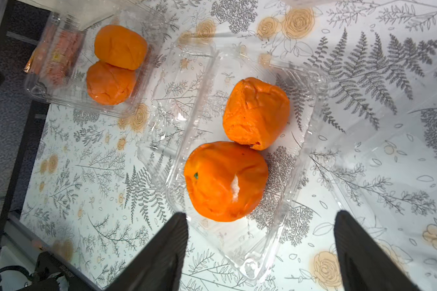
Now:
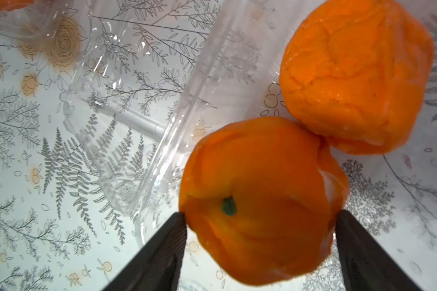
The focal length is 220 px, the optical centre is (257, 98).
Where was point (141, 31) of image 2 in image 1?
[176, 101]
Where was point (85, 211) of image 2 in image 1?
[146, 214]
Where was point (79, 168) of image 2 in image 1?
[144, 187]
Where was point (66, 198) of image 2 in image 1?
[136, 208]
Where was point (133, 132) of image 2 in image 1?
[171, 157]
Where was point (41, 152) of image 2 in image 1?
[124, 182]
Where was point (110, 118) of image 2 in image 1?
[160, 153]
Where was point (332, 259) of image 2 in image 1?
[279, 211]
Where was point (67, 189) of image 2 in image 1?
[137, 202]
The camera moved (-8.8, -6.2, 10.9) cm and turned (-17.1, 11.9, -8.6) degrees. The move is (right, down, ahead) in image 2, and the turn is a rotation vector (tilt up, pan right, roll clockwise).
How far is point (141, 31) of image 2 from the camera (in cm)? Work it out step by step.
Same point in image 1: (176, 101)
Lens distortion: small
Without the rotation = (176, 101) rotated by (17.1, -11.9, 8.6) degrees = (118, 12)
Disparity in x = 118 - 141 = -23 px
Pixels from centre = 118 - 257 = -139 px
Depth = (focal length * move right - pixels from centre * move ahead) / disparity = (220 * (-8.8) - (-139) * 10.9) / (-23) = (-1936 - (-1515.1)) / (-23) = -420.9 / (-23) = 18.3 cm
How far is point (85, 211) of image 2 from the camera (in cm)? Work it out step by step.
Same point in image 1: (146, 214)
Lens distortion: small, but non-square pixels can throw off triangulation
Depth by eye ~ 19.4 cm
